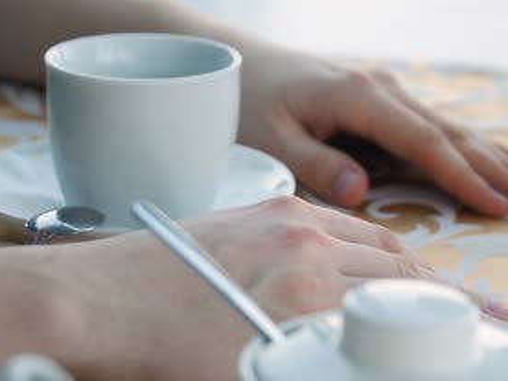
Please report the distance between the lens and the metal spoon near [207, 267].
23.6 in.
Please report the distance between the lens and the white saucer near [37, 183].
32.0 in.
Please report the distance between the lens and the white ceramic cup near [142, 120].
29.4 in.
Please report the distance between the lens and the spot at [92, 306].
25.3 in.
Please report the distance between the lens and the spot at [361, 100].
34.9 in.
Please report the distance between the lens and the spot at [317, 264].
26.3 in.
